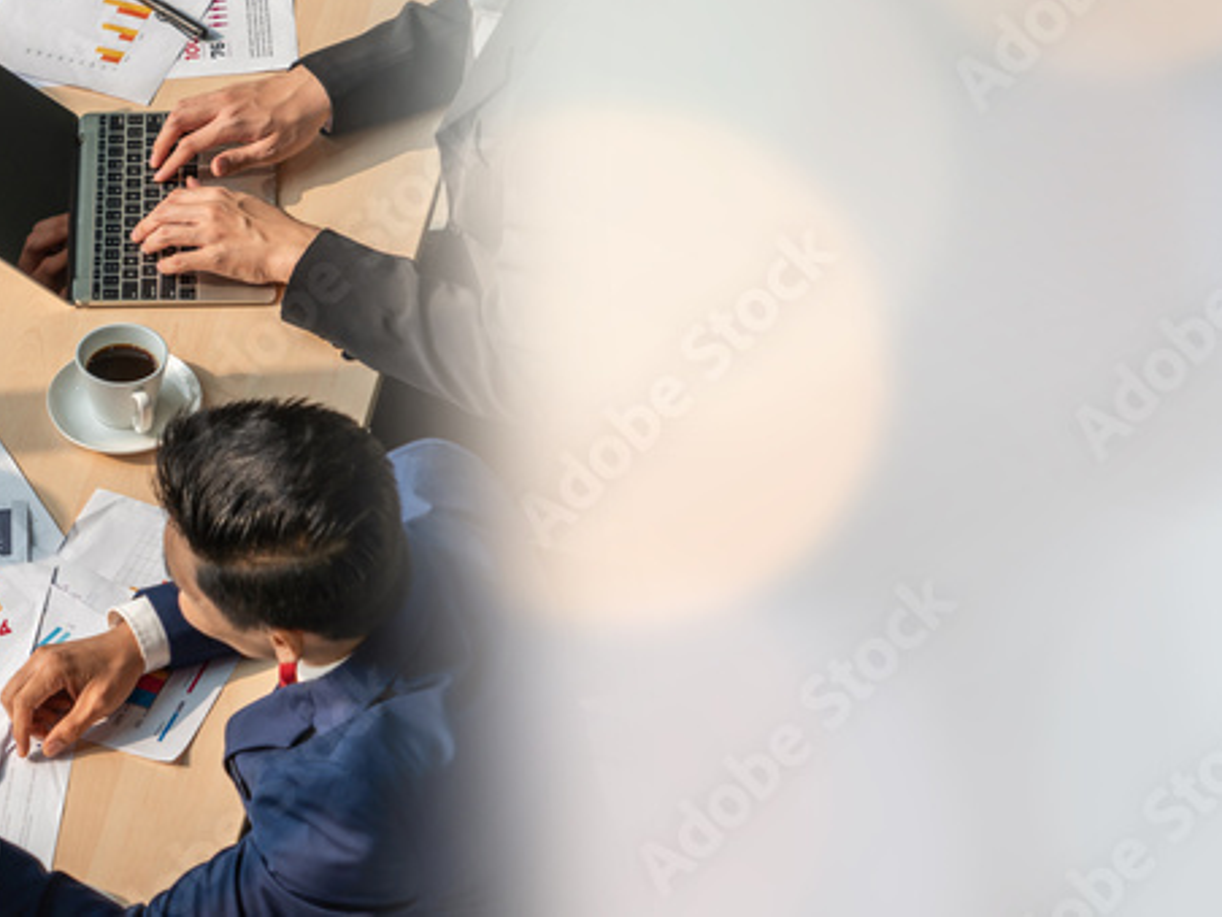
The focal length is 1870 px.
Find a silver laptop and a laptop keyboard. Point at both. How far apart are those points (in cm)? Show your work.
Silver laptop: pixel (52, 177), depth ≈ 188.3 cm
Laptop keyboard: pixel (131, 209), depth ≈ 189.2 cm
Difference across the image ≈ 8.4 cm
Depth difference = 189.2 - 188.3 = 0.9 cm
Straight-line distance = √(difference across the image² + depth difference²) = √(8.4² + 0.9²) = 8.4 cm
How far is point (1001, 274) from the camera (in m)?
0.55
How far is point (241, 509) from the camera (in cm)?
143.7
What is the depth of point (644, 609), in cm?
59.6
